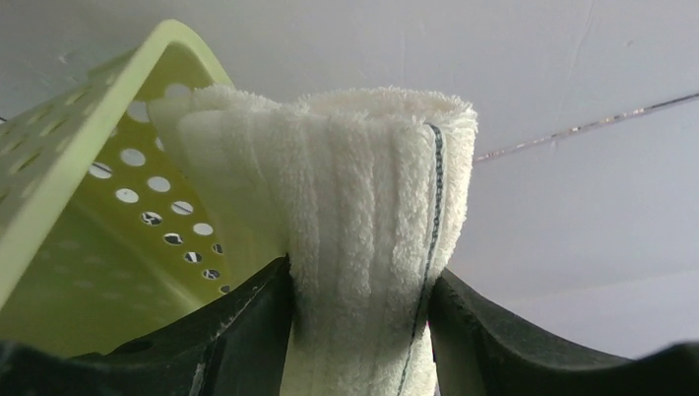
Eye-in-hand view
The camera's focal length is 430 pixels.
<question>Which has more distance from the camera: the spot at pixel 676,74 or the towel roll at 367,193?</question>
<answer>the spot at pixel 676,74</answer>
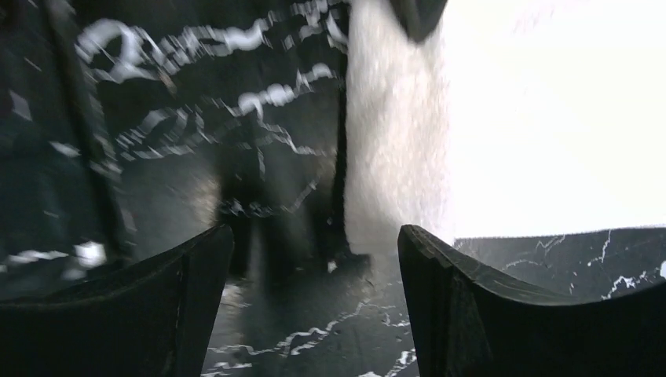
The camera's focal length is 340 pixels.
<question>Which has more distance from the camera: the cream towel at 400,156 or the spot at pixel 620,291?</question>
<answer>the spot at pixel 620,291</answer>
